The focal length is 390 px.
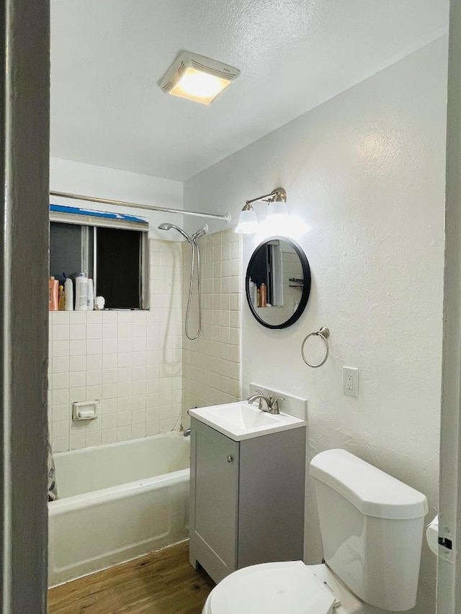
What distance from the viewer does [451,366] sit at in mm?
610

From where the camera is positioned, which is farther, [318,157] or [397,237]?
[318,157]

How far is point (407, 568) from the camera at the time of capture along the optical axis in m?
1.32

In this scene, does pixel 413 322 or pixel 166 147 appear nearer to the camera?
pixel 413 322

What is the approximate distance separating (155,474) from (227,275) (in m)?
1.63

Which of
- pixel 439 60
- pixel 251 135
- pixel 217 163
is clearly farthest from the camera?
pixel 217 163

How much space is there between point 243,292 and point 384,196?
1.10 meters

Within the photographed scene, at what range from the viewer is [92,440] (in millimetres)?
2881

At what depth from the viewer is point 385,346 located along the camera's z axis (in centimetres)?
163

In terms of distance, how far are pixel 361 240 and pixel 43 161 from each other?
5.10ft

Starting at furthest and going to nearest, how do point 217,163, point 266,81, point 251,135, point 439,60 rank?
point 217,163
point 251,135
point 266,81
point 439,60

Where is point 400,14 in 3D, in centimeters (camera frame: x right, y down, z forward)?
(59, -101, 134)

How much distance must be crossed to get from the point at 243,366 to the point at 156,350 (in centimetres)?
94

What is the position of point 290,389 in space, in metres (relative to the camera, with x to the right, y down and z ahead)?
(0.33, 0.45, 2.12)

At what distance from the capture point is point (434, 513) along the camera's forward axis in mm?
1441

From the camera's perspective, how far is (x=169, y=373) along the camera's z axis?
3.21 m

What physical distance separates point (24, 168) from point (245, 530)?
188 centimetres

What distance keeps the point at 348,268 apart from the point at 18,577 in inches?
65.4

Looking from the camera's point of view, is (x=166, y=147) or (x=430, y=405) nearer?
(x=430, y=405)

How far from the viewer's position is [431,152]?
4.80 ft

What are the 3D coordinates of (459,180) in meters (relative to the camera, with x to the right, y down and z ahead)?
(0.35, -0.19, 0.60)

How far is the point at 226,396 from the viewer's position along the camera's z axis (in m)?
2.65

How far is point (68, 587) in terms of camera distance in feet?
6.75
